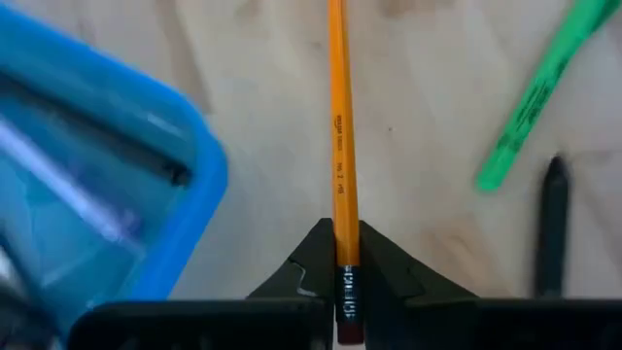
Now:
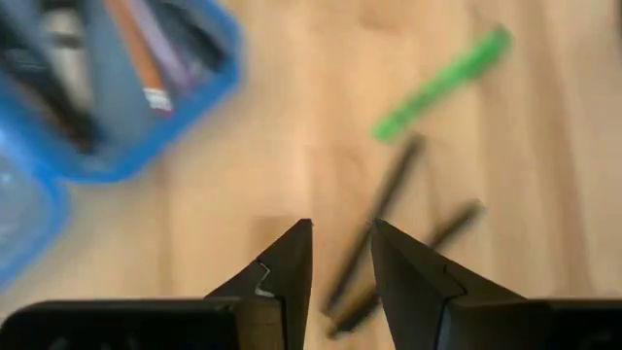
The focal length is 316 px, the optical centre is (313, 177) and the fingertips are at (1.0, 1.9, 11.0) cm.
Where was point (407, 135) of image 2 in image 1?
[533, 163]
